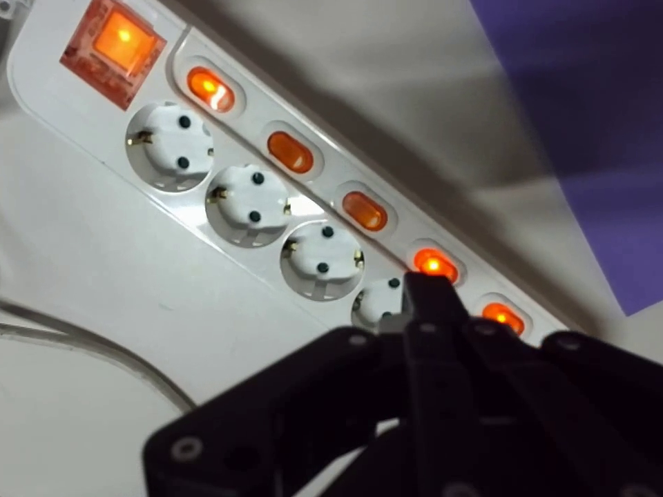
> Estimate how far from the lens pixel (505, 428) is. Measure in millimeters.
95 mm
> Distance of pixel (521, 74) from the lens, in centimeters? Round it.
24 cm
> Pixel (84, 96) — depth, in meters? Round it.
0.22 m
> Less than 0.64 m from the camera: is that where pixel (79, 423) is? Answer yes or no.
Yes
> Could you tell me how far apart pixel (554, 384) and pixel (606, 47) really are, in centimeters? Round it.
19 cm
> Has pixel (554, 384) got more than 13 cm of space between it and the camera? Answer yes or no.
No
